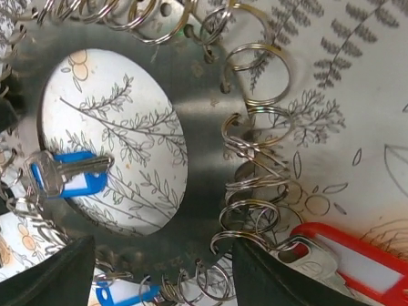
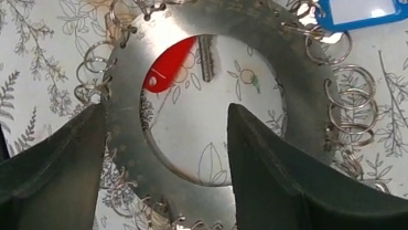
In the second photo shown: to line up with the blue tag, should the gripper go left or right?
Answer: right
